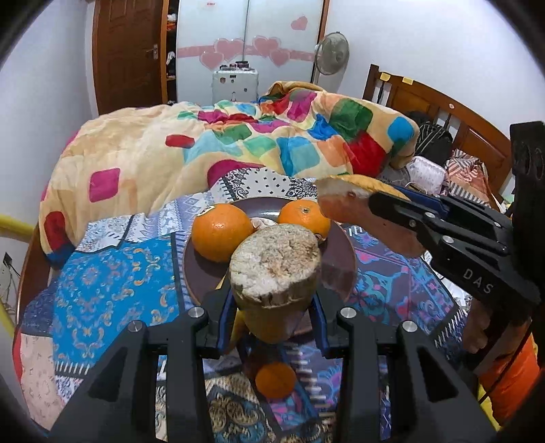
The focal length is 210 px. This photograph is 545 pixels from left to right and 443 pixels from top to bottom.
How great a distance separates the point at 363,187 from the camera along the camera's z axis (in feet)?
0.472

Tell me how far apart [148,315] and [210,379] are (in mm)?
94

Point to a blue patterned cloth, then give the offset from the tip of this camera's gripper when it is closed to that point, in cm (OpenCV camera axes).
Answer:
[112, 289], offset (-19.1, 4.8, 5.5)

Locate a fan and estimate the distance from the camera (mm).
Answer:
[332,51], 1233 mm

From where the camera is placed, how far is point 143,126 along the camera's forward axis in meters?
0.566

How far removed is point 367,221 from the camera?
6.04 inches

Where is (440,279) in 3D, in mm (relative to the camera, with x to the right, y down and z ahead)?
(250, 90, 229)

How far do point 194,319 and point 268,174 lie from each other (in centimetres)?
37.3

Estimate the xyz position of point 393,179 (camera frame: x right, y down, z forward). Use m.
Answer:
(0.433, -0.146, 0.659)

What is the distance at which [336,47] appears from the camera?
1.218 metres

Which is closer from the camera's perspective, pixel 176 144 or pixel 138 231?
pixel 138 231

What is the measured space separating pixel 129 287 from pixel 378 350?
0.248 m

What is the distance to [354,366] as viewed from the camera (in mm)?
49

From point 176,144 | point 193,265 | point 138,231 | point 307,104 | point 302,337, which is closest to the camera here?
point 302,337

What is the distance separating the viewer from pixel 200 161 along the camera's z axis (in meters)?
0.402

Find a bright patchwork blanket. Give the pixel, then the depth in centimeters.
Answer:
[238,143], 53.8 centimeters

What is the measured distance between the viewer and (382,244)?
27.2cm

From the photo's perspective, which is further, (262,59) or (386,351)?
(262,59)

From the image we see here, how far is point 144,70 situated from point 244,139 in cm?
218.7

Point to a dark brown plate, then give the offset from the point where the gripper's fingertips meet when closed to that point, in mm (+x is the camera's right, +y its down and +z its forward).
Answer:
(344,259), offset (83, 11, 101)

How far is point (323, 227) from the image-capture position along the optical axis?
0.229 metres

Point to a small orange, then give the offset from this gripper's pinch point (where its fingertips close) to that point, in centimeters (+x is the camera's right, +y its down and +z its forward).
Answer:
(276, 380), offset (0.2, 8.7, -0.6)

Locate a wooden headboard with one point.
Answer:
(442,112)
